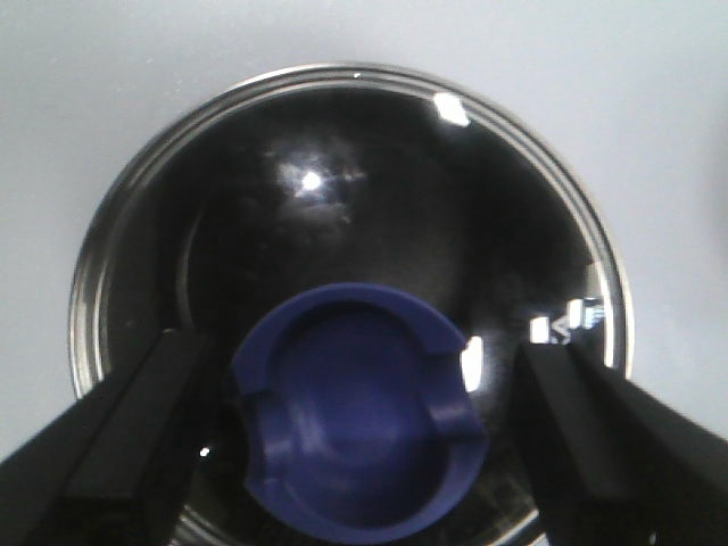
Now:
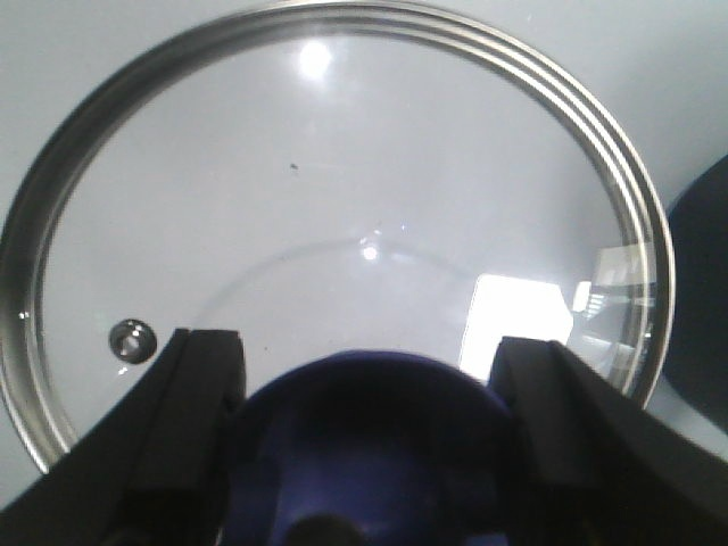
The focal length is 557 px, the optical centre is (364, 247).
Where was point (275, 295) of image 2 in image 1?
out of view
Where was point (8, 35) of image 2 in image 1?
out of view
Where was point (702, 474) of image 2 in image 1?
on the gripper
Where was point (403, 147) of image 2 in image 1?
out of view
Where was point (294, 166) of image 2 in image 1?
out of view
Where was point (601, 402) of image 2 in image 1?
on the gripper
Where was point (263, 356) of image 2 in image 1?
out of view
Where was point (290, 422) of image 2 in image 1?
on the gripper
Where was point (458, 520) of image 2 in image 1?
on the gripper
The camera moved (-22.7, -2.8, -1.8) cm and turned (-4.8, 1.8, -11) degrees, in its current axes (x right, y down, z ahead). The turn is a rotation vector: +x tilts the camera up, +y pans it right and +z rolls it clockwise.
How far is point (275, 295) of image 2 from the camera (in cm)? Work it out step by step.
In image 1: out of view, so can't triangulate
Depth by eye ≈ 26.8 cm
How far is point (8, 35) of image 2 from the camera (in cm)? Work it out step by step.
In image 1: out of view, so can't triangulate
Depth by eye ≈ 23.9 cm
